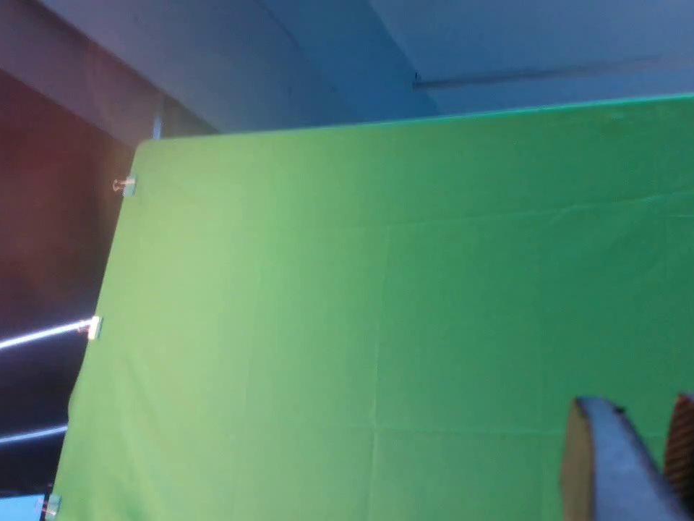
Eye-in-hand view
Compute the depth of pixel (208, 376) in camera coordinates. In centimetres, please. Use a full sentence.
Pixel (208, 376) is at a depth of 87 centimetres.
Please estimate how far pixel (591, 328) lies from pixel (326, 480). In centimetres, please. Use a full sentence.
In the real scene, pixel (591, 328) and pixel (326, 480) are separated by 34 centimetres, point to point.
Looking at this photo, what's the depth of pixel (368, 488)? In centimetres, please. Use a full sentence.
In camera coordinates, pixel (368, 488) has a depth of 73 centimetres.
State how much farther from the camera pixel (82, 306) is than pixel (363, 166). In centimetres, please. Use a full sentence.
The depth of pixel (82, 306) exceeds that of pixel (363, 166) by 22 centimetres.
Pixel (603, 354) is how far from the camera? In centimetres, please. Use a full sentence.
The z-distance from the camera to pixel (603, 354) is 67 centimetres.
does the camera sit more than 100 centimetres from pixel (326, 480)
no
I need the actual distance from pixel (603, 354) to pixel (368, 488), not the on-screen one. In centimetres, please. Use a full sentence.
The actual distance between pixel (603, 354) and pixel (368, 488) is close to 30 centimetres.
